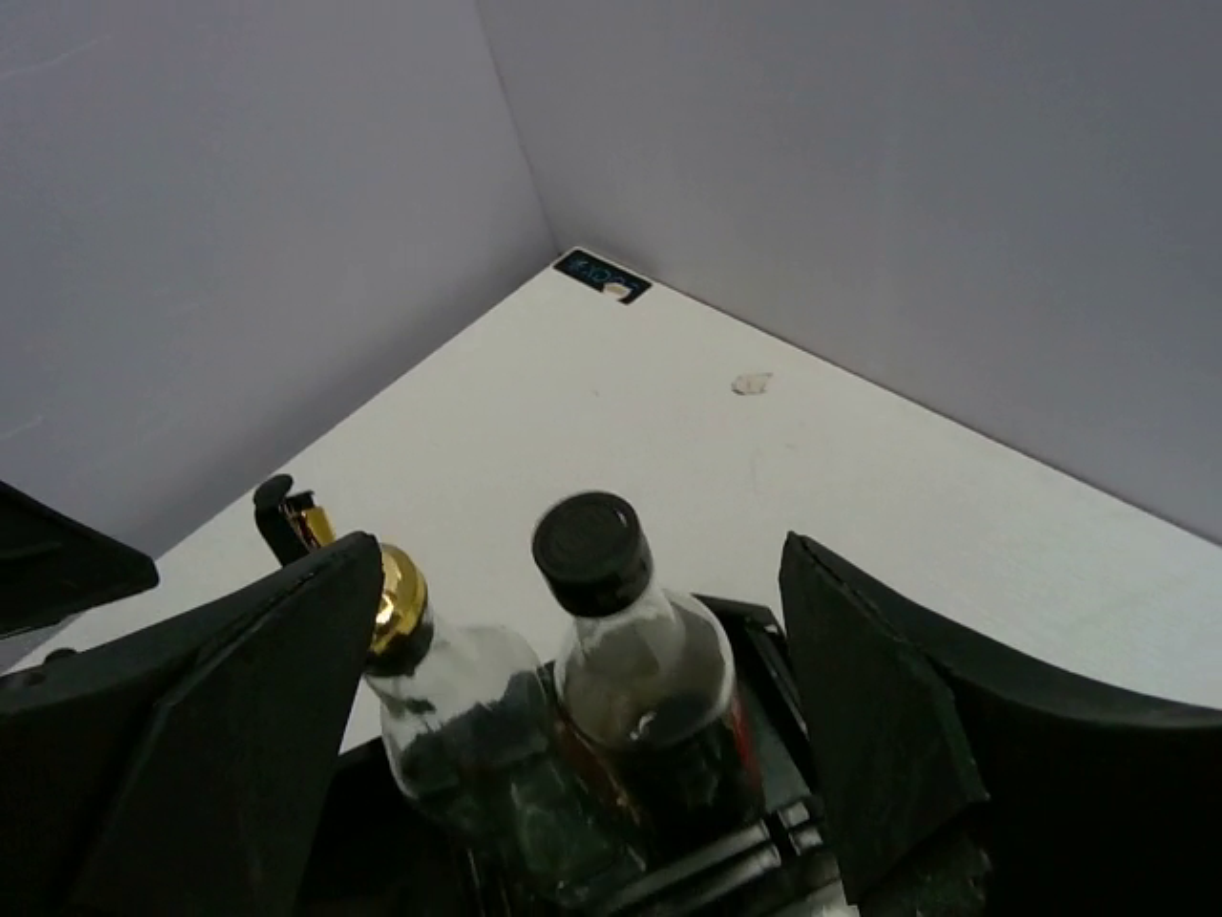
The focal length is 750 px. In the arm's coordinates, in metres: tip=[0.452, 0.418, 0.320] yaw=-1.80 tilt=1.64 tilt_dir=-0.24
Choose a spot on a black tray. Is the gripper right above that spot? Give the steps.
Black tray: pixel (379, 860)
Going straight down, the gripper lands at: (709, 864)
Error right in the picture ~ -0.188 m
Error up in the picture ~ 0.030 m
Picture right, in the arm's axes = (cos(yaw), sin(yaw)) = (cos(-1.80), sin(-1.80)) = (-0.227, -0.974)
Picture up, in the arm's axes = (-sin(yaw), cos(yaw)) = (0.974, -0.227)
Move = error right * picture right + error up * picture up = -0.188 * (-0.227, -0.974) + 0.030 * (0.974, -0.227) = (0.072, 0.176) m
Goal = tip + move = (0.452, 0.418) + (0.072, 0.176) = (0.524, 0.594) m
Distance to move = sqrt(0.072**2 + 0.176**2) = 0.190 m
Lined up (within 0.02 m)? 0.190 >= 0.02, so no
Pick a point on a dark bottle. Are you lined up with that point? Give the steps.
Dark bottle: pixel (646, 688)
Going straight down, the gripper lands at: (709, 864)
Error right in the picture ~ -0.008 m
Error up in the picture ~ 0.029 m
Picture right, in the arm's axes = (cos(yaw), sin(yaw)) = (cos(-1.80), sin(-1.80)) = (-0.227, -0.974)
Picture up, in the arm's axes = (-sin(yaw), cos(yaw)) = (0.974, -0.227)
Move = error right * picture right + error up * picture up = -0.008 * (-0.227, -0.974) + 0.029 * (0.974, -0.227) = (0.030, 0.001) m
Goal = tip + move = (0.452, 0.418) + (0.030, 0.001) = (0.482, 0.419) m
Distance to move = sqrt(0.030**2 + 0.001**2) = 0.030 m
Lined up (within 0.02 m)? 0.030 >= 0.02, so no
